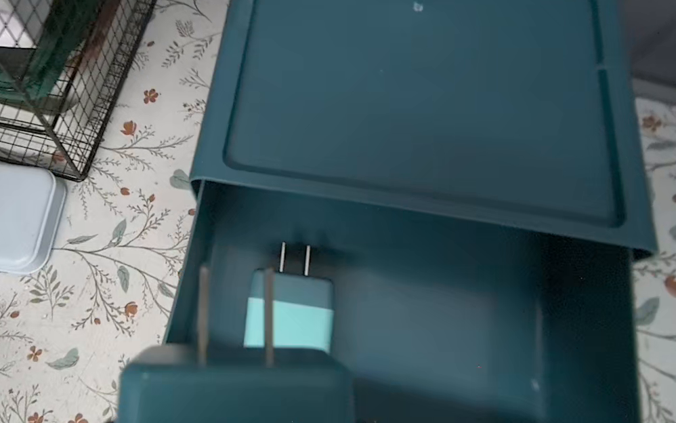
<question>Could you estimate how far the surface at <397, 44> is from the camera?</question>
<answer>about 229 millimeters</answer>
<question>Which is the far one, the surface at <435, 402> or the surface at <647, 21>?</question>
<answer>the surface at <647, 21></answer>
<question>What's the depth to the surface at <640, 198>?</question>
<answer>about 216 millimeters</answer>
